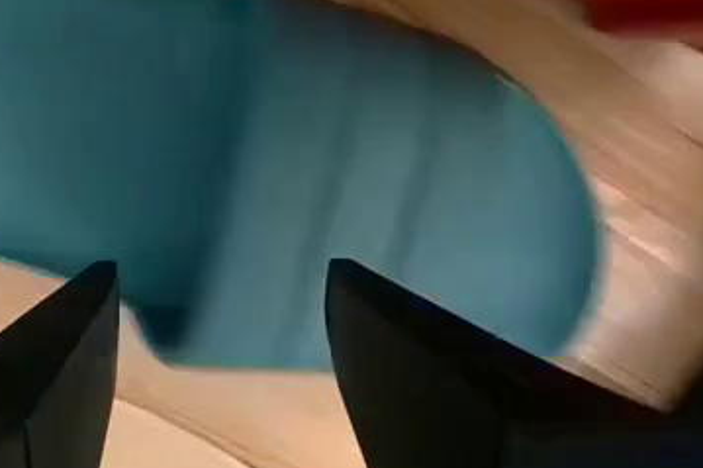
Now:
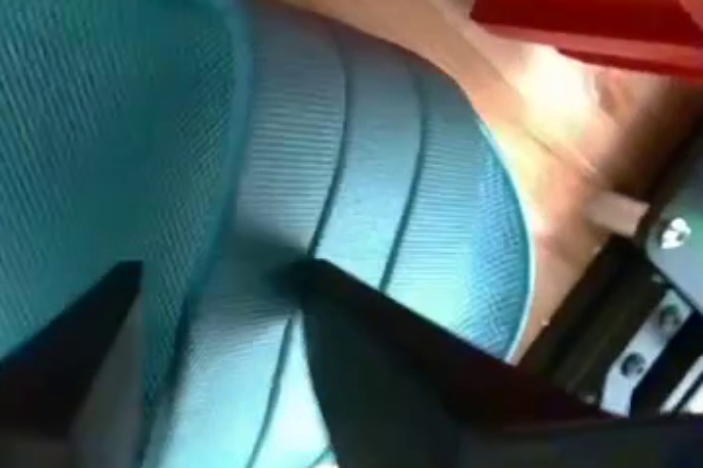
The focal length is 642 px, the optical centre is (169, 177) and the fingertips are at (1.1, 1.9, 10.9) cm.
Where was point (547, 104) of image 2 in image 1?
[694, 102]
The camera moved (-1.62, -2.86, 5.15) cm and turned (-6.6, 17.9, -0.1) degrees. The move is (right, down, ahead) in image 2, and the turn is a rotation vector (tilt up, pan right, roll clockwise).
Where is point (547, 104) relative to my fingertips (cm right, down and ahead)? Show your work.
Match in image 1: (694, 102)
Lens distortion: small
Corrected for the turn = (694, 102) rotated by (6.6, -17.9, 0.1) degrees = (426, 45)
Shift in x = 426 - 547 = -121 px
Pixels from centre = 426 - 169 = 257 px
Depth = (focal length * move right - pixels from centre * move ahead) / shift = (642 * (-1.62) - 257 * 5.15) / (-121) = (-1040.04 - 1323.55) / (-121) = -2363.59 / (-121) = 19.5 cm
Right of the camera = (x - centre x) * depth / focal length = (547 - 169) * 19.5 / 642 = 11.5 cm
Down from the camera = (y - centre y) * depth / focal length = (104 - 177) * 19.5 / 642 = -2.2 cm
From the fingertips = (right, down, depth) - fingertips = (11.5, -2.2, 19.5) - (1.1, 1.9, 10.9) = (10.4, -4.1, 8.6) cm
Between the fingers? no
